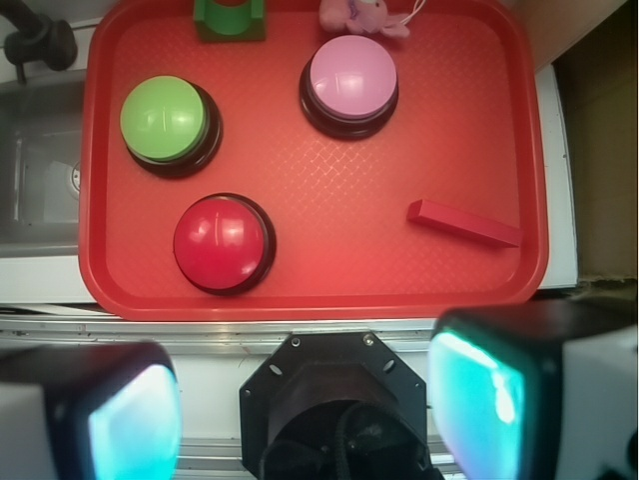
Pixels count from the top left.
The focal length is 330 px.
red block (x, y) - 464,224
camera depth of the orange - not found
